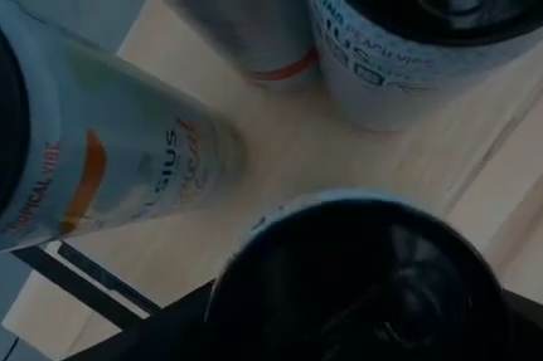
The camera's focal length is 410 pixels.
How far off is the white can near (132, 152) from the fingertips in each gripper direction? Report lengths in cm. Left by 5.9 centimeters; up by 3.9 centimeters; forward by 0.7 centimeters.
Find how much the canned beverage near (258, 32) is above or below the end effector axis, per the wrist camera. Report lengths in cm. Up by 7.0 centimeters.
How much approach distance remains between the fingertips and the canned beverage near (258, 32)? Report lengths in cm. 4.5 centimeters.
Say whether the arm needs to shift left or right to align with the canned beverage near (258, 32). Left.
